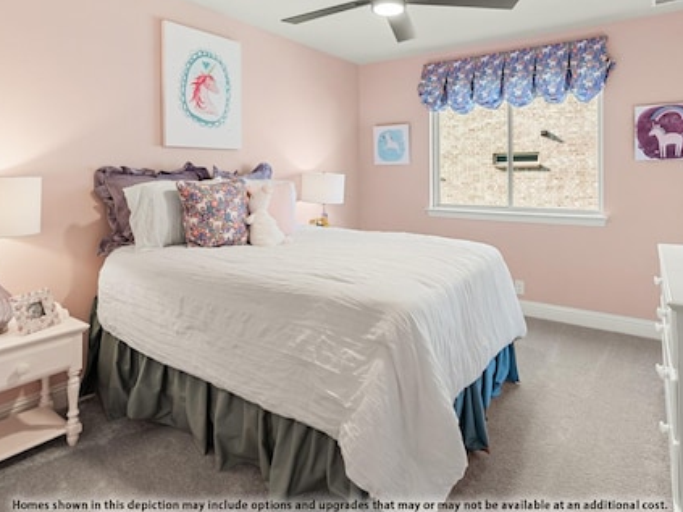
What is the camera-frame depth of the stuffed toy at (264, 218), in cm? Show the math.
Edges: (261, 183), (268, 246)
Actual size across the view: about 38.7 cm
Size in the image = sqrt((268 - 261)^2 + (246 - 183)^2) = 63 px
Focal length: about 450 px
Depth = focal length * actual size / size in the image = 450 * 38.7 / 63 = 276.4 cm
